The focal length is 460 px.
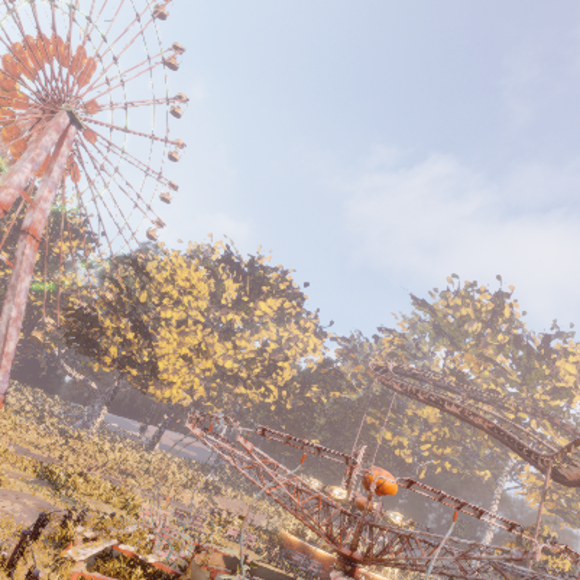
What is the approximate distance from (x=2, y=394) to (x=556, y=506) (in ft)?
204

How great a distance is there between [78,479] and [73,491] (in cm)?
282

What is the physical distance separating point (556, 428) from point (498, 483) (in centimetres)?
1160

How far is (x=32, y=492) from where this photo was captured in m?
15.0

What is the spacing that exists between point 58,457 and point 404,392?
91.4 ft

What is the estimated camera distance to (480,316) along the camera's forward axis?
229 ft

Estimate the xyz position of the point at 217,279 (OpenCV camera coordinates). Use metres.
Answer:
(-8.92, -0.83, 55.59)

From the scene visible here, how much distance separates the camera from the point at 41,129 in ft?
144

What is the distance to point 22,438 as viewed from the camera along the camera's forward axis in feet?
101

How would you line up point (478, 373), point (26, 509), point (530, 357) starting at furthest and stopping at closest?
1. point (478, 373)
2. point (530, 357)
3. point (26, 509)

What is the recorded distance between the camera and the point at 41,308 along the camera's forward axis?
6729cm

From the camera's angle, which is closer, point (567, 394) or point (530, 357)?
point (567, 394)

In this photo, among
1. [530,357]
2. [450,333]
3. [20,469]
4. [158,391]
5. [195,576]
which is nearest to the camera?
[195,576]

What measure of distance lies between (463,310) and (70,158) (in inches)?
2203

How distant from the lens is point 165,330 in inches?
1471

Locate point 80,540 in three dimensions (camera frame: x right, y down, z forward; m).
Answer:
(-4.38, 5.24, 8.79)

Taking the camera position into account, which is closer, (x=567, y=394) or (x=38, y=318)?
(x=567, y=394)

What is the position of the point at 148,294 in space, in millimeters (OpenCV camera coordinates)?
(-12707, 634, 40296)

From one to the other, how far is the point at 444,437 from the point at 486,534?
1274 cm

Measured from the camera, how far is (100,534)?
9776mm

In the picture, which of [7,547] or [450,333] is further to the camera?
[450,333]

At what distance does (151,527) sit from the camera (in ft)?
32.6

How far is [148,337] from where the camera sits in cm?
3626
